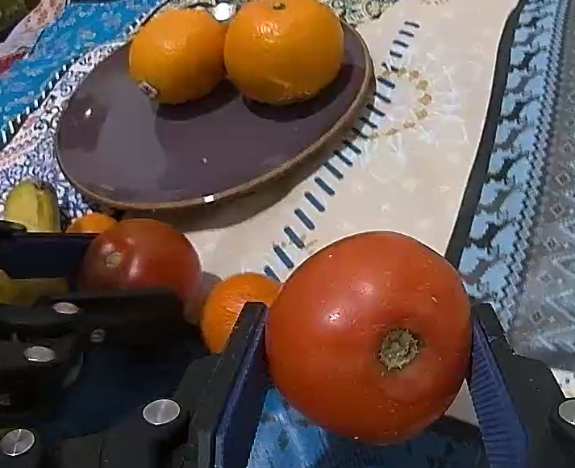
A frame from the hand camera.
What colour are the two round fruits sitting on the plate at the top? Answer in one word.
Orange
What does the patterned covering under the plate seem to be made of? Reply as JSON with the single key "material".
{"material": "fabric"}
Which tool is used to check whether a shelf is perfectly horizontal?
A spirit level
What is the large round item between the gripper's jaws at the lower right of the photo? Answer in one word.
Tomato
how far is it the purple plate at (185, 154) to the brighter tomato at (368, 336)
20.2 cm
